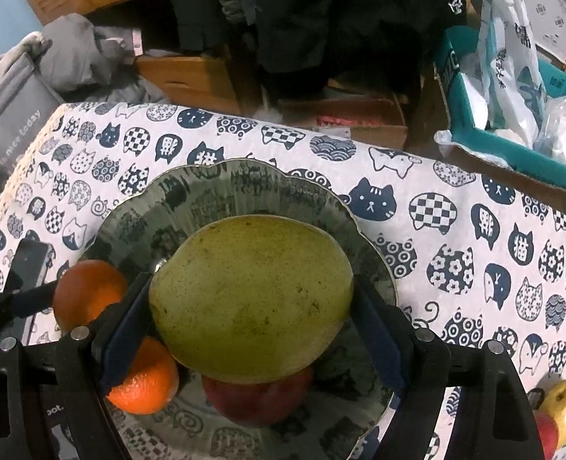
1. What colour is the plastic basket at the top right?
The basket is teal.
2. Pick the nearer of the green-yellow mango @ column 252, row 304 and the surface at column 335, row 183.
green-yellow mango @ column 252, row 304
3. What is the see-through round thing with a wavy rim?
It is a glass plate or shallow bowl.
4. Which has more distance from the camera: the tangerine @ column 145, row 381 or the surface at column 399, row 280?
surface at column 399, row 280
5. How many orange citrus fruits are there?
Two.
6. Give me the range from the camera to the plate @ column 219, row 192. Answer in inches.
9.5
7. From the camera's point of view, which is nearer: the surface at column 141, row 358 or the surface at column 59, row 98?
surface at column 141, row 358
